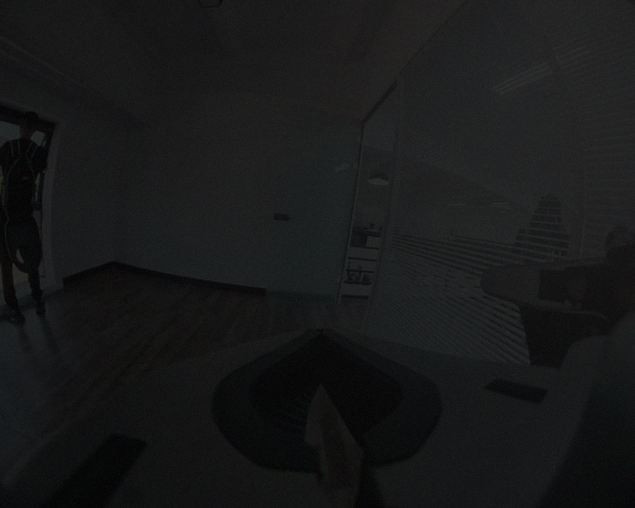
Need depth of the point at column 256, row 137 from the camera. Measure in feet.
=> 6.2 ft.
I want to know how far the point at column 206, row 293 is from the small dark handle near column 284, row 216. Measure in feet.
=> 4.2 ft.
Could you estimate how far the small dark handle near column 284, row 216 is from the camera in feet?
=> 6.6 ft.
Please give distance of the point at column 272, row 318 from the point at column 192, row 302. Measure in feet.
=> 2.9 ft.
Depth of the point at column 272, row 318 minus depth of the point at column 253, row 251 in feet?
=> -1.2 ft.
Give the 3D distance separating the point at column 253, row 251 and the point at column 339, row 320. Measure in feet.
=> 4.1 ft.
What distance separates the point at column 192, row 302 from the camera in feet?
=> 5.7 ft.
